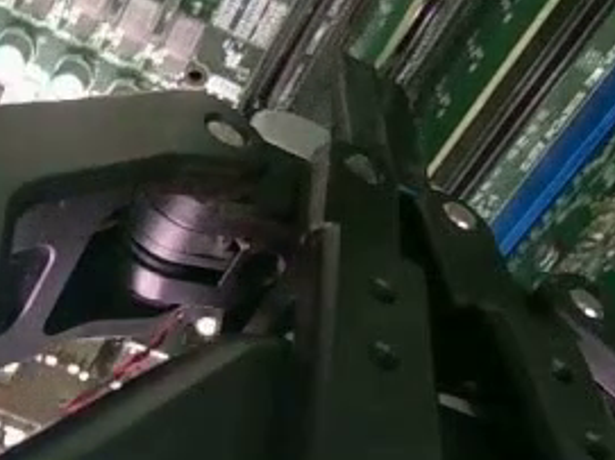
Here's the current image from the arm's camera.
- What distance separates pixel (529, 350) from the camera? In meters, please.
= 0.098
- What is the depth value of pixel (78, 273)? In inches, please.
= 4.1
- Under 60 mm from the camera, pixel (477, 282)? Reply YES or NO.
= NO
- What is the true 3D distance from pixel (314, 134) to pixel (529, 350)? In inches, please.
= 2.0
